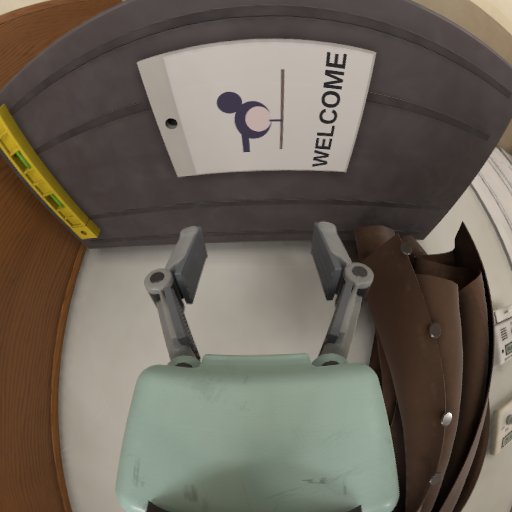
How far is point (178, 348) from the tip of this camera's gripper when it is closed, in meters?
0.078

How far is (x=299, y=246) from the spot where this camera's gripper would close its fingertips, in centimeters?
31.3

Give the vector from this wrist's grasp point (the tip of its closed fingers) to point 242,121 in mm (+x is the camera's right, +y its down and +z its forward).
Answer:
(-15, -131, 60)

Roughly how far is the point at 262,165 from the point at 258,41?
14.4cm

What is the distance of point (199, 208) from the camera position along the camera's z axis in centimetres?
33.1

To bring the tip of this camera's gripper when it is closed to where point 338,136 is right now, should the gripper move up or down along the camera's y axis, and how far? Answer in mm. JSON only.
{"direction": "up", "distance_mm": 125}

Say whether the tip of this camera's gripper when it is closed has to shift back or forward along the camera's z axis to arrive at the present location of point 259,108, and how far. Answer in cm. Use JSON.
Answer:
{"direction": "forward", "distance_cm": 4.7}

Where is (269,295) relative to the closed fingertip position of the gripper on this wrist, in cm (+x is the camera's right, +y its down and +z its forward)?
(2.3, 7.6, 25.6)

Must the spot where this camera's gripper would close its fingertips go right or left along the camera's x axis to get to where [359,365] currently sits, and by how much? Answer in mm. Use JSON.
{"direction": "right", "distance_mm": 27}

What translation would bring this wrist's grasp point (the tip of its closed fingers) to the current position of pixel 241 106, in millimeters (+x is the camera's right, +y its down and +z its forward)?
(-15, -139, 45)

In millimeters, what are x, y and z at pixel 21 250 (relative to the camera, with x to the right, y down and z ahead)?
(-456, -11, 259)

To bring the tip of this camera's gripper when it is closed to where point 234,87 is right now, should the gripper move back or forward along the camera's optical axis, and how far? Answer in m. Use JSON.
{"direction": "forward", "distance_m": 0.026}

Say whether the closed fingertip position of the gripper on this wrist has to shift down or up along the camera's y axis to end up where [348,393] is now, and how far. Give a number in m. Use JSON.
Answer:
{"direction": "down", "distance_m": 0.039}

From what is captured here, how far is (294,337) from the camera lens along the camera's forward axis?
0.354 m

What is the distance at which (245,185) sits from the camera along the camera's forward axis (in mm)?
290

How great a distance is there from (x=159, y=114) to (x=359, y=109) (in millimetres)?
204

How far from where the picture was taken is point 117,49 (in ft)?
0.369

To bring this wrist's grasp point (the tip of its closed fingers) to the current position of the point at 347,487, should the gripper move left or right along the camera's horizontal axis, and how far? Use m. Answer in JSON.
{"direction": "right", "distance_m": 0.018}

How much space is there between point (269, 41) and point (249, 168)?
0.150 meters

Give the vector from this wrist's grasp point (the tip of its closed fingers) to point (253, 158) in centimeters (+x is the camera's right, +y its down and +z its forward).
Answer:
(-0.4, -10.7, 10.3)
